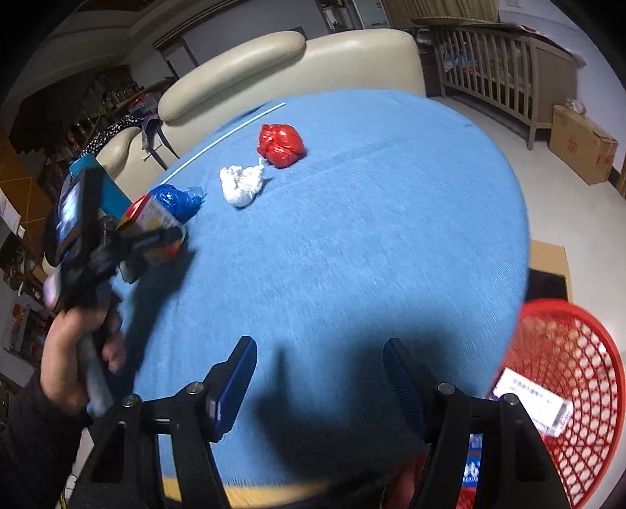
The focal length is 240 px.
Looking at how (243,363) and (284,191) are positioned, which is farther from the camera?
(284,191)

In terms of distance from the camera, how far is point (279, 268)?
0.645ft

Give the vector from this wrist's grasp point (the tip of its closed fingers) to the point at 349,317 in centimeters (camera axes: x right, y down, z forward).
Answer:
(2.0, -1.0, 2.3)

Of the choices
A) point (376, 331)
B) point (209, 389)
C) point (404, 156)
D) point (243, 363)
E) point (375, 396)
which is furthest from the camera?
point (404, 156)

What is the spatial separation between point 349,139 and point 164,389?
1.187 feet

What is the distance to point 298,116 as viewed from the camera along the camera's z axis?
0.44 metres

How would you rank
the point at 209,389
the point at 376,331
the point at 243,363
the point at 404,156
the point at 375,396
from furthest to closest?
the point at 404,156 > the point at 376,331 > the point at 375,396 > the point at 243,363 > the point at 209,389

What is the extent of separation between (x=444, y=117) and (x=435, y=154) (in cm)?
13.2

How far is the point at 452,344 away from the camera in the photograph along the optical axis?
12.0 cm

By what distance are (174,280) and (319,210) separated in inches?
7.05

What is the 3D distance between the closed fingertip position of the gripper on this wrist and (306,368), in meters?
0.03

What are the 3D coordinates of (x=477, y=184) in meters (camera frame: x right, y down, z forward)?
(0.151, -0.086, 0.178)

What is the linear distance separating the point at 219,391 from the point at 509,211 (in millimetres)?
234

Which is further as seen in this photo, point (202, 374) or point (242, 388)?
point (202, 374)

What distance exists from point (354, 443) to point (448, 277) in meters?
0.12

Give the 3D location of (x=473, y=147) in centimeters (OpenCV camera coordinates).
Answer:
(18.5, -15.1, 21.0)

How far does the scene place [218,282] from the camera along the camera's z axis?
0.21 m

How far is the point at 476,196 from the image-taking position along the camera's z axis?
171mm

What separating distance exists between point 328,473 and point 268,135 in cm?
36.0

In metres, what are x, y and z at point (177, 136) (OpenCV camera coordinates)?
(-0.484, -0.483, 0.631)

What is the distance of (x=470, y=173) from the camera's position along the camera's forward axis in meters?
0.19

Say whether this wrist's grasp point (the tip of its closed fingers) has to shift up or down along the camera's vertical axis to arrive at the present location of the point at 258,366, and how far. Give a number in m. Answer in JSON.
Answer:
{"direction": "down", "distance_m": 0.025}

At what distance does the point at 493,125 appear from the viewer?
1.22 m

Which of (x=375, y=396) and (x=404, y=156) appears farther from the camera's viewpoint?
(x=404, y=156)

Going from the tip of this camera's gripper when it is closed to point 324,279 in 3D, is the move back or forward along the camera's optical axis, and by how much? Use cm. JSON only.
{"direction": "forward", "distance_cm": 4.6}

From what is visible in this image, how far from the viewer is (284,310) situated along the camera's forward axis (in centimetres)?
17.1

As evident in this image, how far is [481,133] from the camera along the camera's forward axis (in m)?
0.22
